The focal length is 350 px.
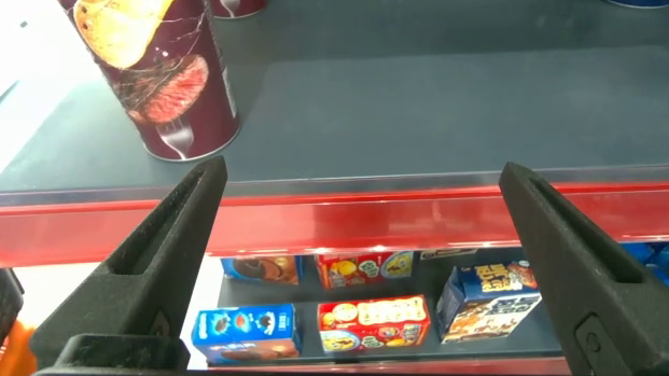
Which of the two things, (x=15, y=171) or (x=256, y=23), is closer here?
(x=15, y=171)

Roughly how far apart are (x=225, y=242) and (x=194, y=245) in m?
0.124

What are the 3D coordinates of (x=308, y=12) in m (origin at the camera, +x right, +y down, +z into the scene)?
(-0.026, -0.176, 0.353)

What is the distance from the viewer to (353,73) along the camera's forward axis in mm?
282

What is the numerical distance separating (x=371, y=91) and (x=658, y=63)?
0.233m

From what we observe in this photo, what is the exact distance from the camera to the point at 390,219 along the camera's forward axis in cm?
21.2

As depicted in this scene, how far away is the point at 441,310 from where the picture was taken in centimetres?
52.0

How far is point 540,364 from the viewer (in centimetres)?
51.9

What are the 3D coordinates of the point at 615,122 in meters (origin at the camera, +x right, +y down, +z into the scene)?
(0.190, -0.045, 0.236)

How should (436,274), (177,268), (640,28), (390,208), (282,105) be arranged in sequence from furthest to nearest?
(436,274), (640,28), (282,105), (390,208), (177,268)

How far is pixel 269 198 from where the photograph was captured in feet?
0.689

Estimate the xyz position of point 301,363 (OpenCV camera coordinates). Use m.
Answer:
(-0.050, 0.263, 0.521)

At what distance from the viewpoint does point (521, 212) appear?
11.0cm

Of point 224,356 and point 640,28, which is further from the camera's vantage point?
point 224,356

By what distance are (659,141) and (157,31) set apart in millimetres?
303

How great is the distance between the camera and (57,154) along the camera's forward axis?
236 mm

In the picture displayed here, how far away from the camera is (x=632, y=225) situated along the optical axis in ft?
0.699

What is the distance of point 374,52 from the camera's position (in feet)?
0.989

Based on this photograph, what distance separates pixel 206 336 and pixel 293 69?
37.9 centimetres

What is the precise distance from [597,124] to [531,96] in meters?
0.046

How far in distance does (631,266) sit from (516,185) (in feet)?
0.133

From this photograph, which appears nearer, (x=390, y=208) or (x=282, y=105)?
(x=390, y=208)

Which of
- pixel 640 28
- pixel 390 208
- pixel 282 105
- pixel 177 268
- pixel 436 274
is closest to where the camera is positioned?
pixel 177 268
